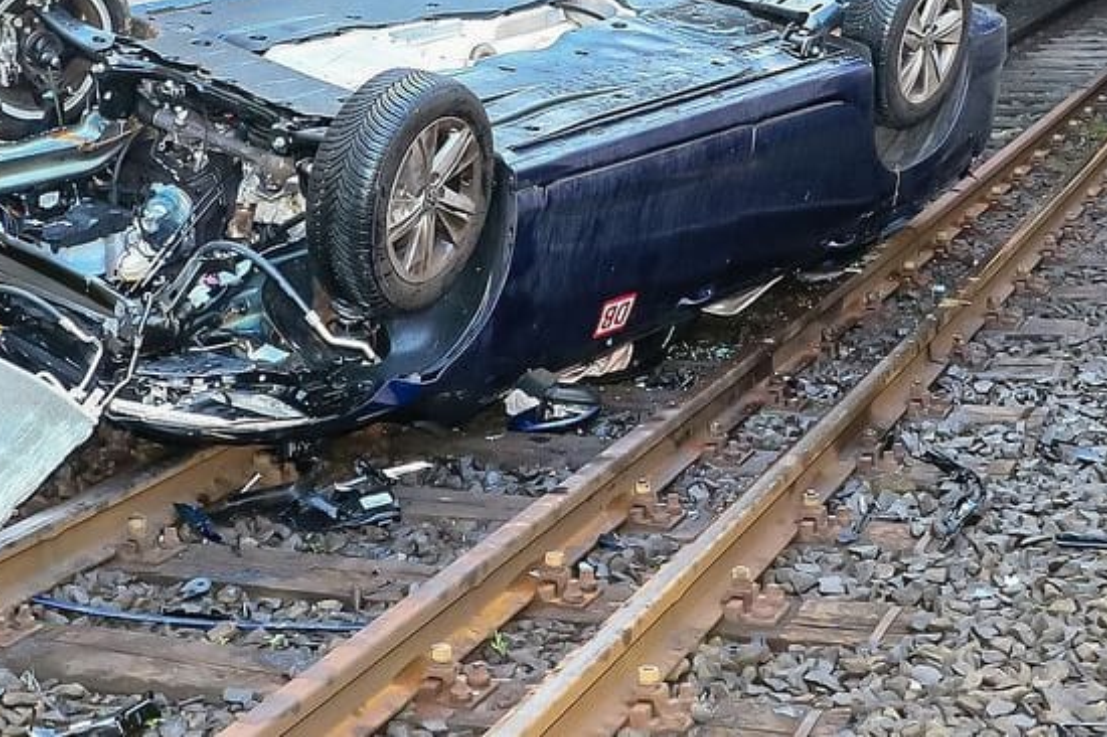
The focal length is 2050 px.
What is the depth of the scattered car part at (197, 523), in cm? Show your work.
Edges: (176, 503), (225, 543)
Physical size ≈ 17.2 cm
Size in pixels = √((225 - 176)² + (543 - 503)²) = 63 px
Depth = focal length · physical size / size in pixels = 2050 · 17.2 / 63 = 559.7 cm
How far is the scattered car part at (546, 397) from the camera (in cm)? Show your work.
Edges: (503, 403), (600, 398)
Physical size ≈ 31.5 cm
Size in pixels = √((600 - 503)² + (403 - 398)²) = 97 px
Depth = focal length · physical size / size in pixels = 2050 · 31.5 / 97 = 665.7 cm
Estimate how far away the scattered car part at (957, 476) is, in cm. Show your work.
Edges: (908, 436), (949, 540)
Physical size ≈ 31.8 cm
Size in pixels = √((949 - 908)² + (540 - 436)²) = 112 px
Depth = focal length · physical size / size in pixels = 2050 · 31.8 / 112 = 582.1 cm
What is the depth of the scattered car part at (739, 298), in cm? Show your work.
Edges: (701, 313), (783, 278)
Physical size ≈ 33.0 cm
Size in pixels = √((783 - 701)² + (313 - 278)²) = 89 px
Depth = focal length · physical size / size in pixels = 2050 · 33.0 / 89 = 760.1 cm
